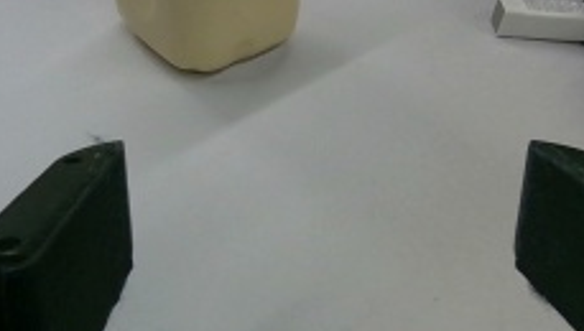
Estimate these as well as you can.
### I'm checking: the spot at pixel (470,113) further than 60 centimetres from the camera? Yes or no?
No

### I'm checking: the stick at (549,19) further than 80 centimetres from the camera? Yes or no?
No

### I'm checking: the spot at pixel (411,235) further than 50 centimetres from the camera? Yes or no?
No

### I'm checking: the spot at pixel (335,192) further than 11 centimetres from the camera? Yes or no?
Yes

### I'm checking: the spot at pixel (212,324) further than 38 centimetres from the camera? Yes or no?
No

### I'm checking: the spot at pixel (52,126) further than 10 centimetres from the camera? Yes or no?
Yes

